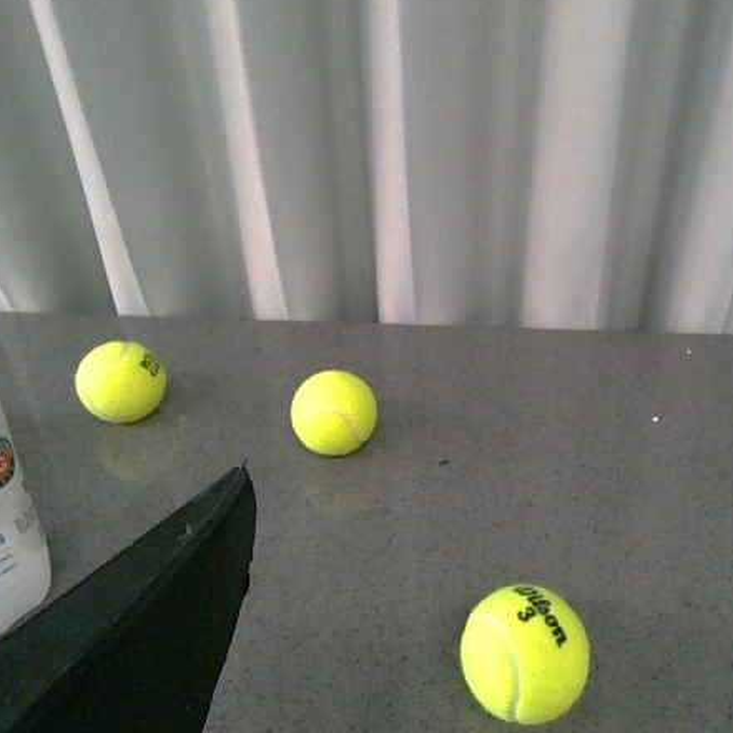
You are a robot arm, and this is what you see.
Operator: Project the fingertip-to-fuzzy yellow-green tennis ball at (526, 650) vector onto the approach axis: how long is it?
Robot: about 12.9 cm
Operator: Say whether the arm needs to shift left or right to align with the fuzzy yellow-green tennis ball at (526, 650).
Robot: right
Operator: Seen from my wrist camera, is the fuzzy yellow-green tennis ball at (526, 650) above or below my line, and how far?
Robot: 22.4 cm down
